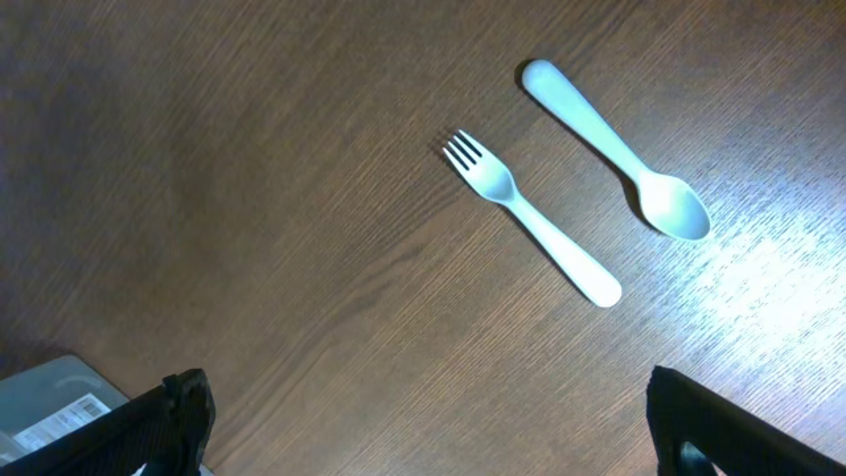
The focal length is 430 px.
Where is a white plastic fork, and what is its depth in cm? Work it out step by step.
Location: (485, 173)
Opposite edges: (450, 138), (615, 303)
Size in pixels = √((615 − 450)² + (303 − 138)²) = 233 px
Physical size ≈ 16.1 cm
Distance = focal length × physical size / size in pixels = 430 × 16.1 / 233 = 29.7 cm
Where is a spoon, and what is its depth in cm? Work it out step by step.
Location: (674, 209)
Opposite edges: (529, 64), (702, 237)
Size in pixels = √((702 − 529)² + (237 − 64)²) = 245 px
Physical size ≈ 16.1 cm
Distance = focal length × physical size / size in pixels = 430 × 16.1 / 245 = 28.3 cm
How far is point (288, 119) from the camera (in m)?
0.30
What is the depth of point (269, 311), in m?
0.33
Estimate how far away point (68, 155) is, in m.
0.32
